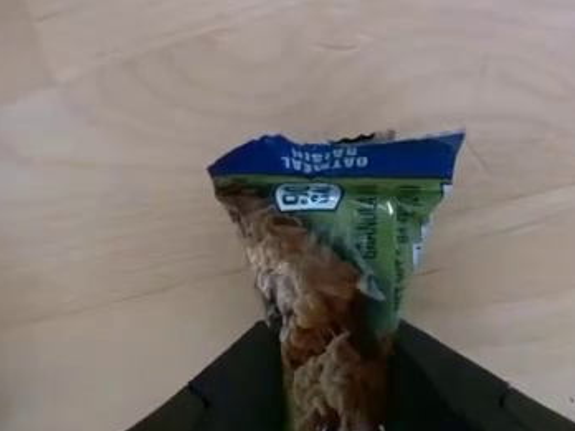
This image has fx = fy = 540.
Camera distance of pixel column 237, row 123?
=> 4.2 in
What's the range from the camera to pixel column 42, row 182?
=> 4.4 in
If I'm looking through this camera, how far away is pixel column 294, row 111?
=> 4.2 in
